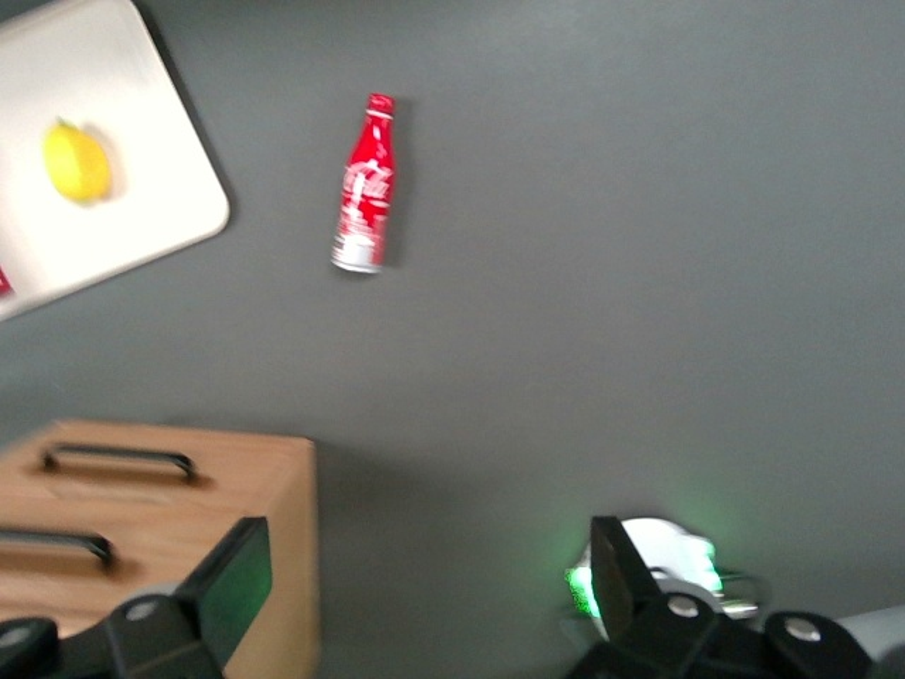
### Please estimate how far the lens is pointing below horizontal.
74 degrees

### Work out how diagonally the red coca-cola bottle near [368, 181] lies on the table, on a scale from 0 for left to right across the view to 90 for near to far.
78 degrees

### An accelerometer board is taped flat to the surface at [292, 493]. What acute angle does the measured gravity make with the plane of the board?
2 degrees

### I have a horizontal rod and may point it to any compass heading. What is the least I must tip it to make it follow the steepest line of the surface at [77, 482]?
89 degrees

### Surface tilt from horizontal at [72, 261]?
1 degree

